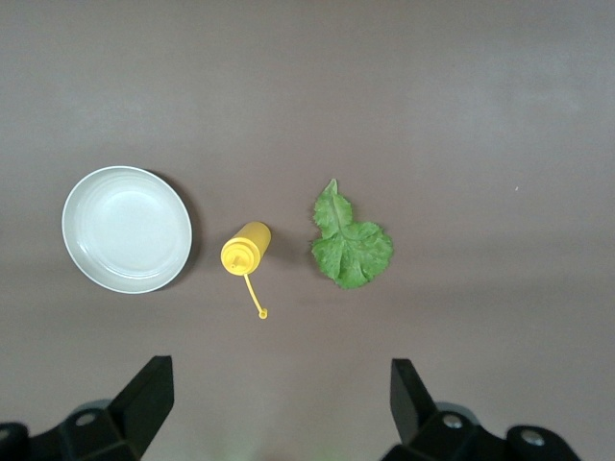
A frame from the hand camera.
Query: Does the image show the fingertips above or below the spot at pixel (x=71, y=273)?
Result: below
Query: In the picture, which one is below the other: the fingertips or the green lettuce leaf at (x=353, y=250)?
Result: the fingertips
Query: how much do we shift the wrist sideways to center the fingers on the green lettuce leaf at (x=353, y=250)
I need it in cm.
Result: right by 8.1 centimetres
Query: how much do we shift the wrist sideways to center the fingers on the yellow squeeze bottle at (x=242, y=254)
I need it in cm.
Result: left by 6.5 centimetres
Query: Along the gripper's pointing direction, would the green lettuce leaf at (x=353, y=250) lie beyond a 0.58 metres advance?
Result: nope
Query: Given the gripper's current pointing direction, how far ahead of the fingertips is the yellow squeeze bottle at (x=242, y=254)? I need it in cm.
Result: 27.5 centimetres
